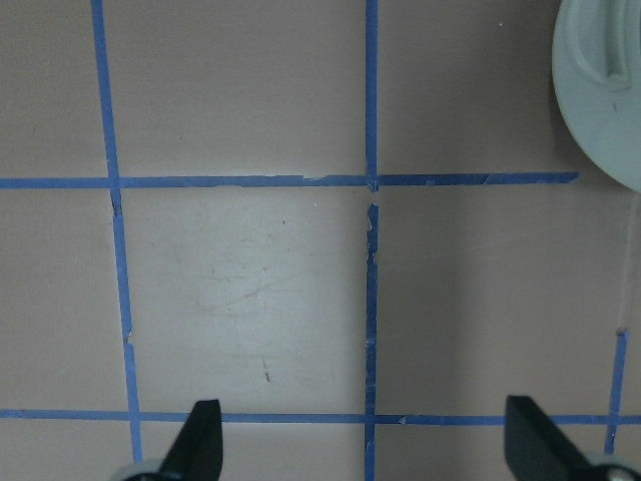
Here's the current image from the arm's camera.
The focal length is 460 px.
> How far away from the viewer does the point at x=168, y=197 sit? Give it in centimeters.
42 centimeters
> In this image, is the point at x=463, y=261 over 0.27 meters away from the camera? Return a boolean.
true
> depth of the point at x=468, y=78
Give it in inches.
16 inches
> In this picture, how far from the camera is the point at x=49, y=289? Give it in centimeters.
44 centimeters
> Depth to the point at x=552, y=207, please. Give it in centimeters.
41 centimeters
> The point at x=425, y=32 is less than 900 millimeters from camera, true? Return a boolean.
true
